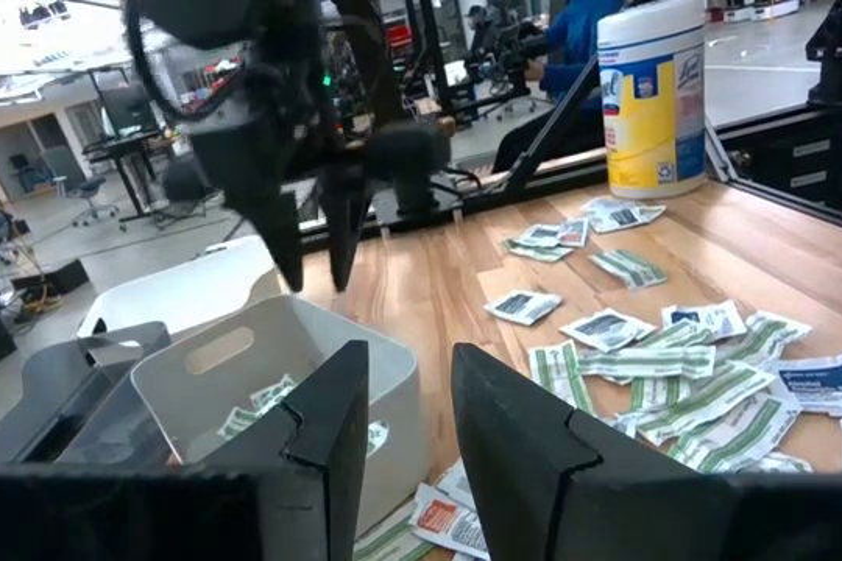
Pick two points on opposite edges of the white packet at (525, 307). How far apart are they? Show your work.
True span ≈ 5.3 cm
Edges: (491, 302), (549, 311)
Span in the image = √((549 - 491)² + (311 - 302)²) = 59 px
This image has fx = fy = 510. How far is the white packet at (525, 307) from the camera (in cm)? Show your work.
Depth = focal length · true span / span in the image = 510 · 5.3 / 59 = 45.8 cm
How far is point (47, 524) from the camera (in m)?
0.034
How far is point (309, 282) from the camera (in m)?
0.631
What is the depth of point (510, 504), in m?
0.076
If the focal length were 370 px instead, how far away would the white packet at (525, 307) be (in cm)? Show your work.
Depth = focal length · true span / span in the image = 370 · 5.3 / 59 = 33.2 cm
